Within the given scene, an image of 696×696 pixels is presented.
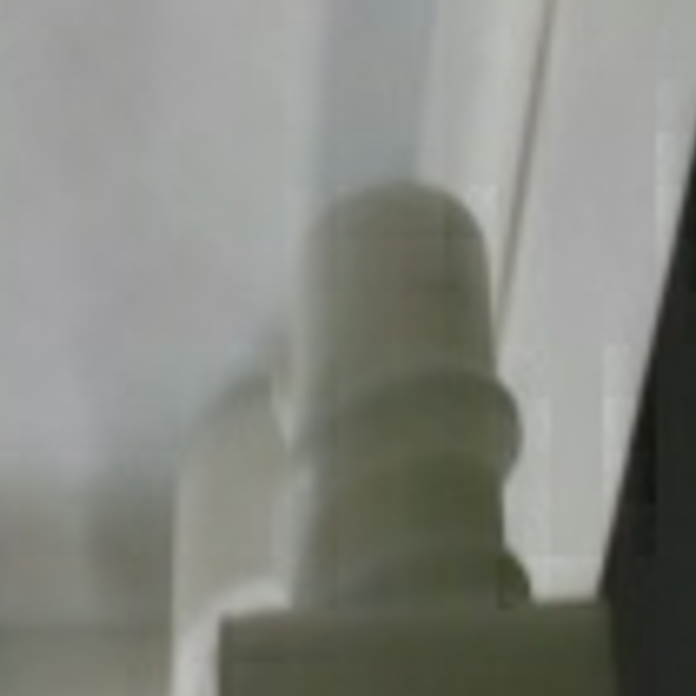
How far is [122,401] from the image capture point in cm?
17.1

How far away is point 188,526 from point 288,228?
3.2 centimetres

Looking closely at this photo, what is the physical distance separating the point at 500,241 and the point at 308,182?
0.117ft

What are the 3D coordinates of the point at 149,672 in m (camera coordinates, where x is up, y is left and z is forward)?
(-0.032, 0.035, 0.181)

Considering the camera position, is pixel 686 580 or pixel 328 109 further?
pixel 686 580

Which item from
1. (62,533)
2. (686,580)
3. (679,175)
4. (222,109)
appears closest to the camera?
(679,175)

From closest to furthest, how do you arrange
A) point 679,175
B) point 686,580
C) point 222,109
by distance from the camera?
point 679,175, point 222,109, point 686,580

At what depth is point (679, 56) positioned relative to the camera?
0.417 ft

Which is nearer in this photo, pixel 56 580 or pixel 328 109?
pixel 328 109

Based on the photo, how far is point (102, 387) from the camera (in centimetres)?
17.0

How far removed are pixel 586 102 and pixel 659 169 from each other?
0.012m

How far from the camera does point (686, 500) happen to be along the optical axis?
0.643ft

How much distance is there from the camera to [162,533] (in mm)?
181

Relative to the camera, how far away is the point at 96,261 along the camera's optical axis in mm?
161

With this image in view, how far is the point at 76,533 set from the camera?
0.587 feet

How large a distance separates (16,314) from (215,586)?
1.53 inches

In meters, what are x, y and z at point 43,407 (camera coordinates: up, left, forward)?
(-0.005, 0.049, 0.170)

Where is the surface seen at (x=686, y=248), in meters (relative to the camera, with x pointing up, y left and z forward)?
(0.009, -0.056, 0.175)

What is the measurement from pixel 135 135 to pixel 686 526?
111 mm

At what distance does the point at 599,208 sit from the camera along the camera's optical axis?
0.133 m

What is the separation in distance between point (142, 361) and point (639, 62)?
0.082 m

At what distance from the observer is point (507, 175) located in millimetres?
133

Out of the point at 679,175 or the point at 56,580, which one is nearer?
the point at 679,175
